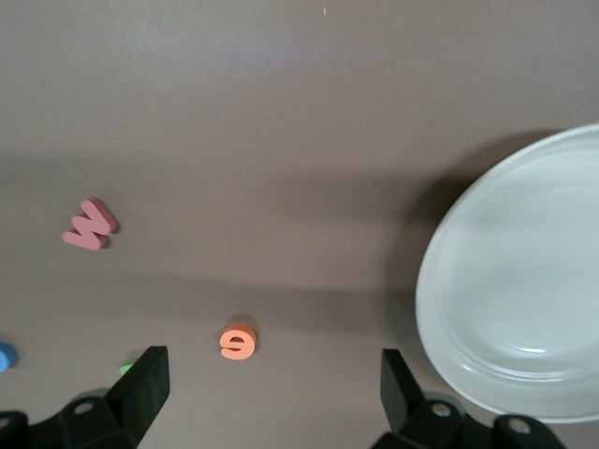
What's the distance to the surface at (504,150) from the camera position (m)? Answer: 0.217 m
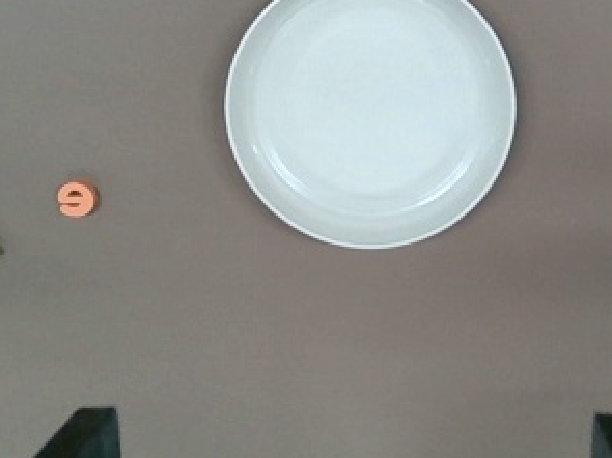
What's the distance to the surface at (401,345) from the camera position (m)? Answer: 0.629 m
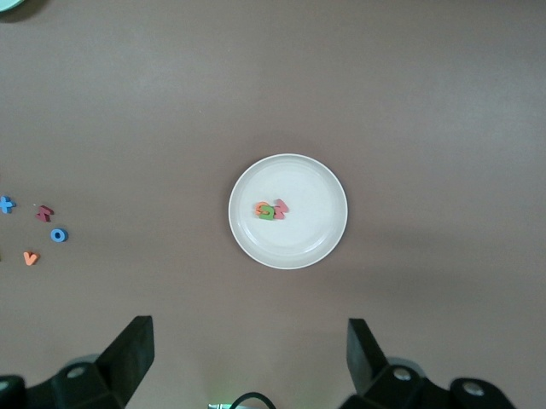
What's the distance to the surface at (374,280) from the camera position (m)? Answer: 0.597 m
